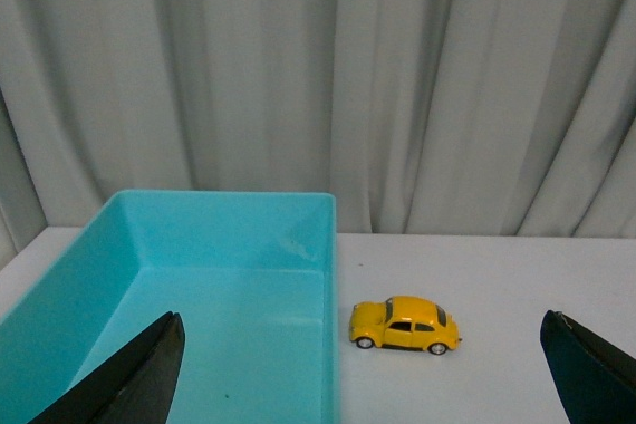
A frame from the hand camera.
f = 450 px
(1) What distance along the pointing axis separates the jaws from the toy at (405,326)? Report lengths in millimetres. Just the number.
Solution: 217
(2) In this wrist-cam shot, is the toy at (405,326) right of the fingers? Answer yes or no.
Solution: Yes.
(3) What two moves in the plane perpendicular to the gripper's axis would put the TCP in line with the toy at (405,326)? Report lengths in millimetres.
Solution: right by 71 / down by 208
